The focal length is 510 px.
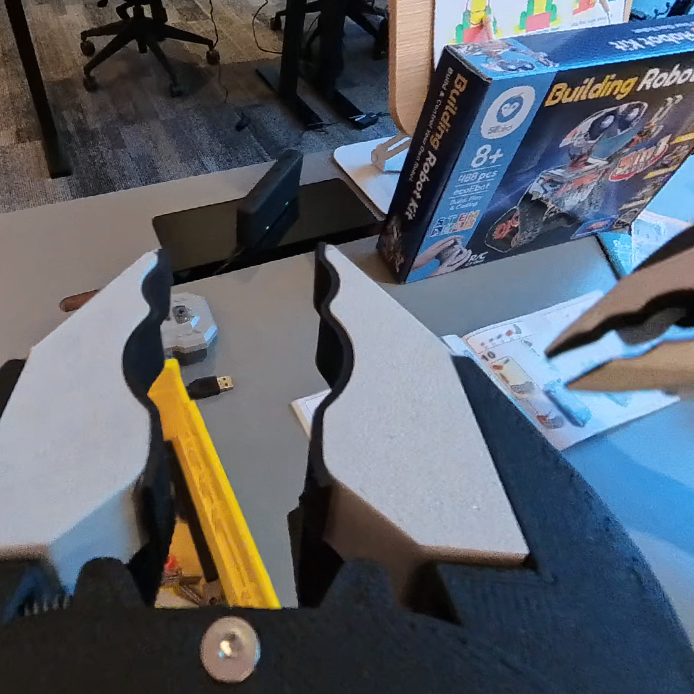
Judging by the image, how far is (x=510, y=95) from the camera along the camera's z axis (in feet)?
1.298

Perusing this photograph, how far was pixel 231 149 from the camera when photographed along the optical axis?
73.52 inches

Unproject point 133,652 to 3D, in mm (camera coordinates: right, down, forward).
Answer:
(-22, 30, 50)

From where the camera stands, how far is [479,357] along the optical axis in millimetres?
502

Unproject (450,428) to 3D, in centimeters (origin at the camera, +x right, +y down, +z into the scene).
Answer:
(1.4, 1.2, 8.5)

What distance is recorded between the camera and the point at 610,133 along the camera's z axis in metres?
0.498

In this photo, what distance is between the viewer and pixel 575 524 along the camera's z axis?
0.247 ft

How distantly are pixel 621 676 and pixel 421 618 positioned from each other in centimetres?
2.1

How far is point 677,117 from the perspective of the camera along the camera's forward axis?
0.525m

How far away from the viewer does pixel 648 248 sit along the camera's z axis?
0.651 metres

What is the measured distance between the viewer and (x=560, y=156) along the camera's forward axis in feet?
1.608

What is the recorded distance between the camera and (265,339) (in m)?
0.475

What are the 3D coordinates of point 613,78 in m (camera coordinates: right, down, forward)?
(0.204, -0.219, 0.437)
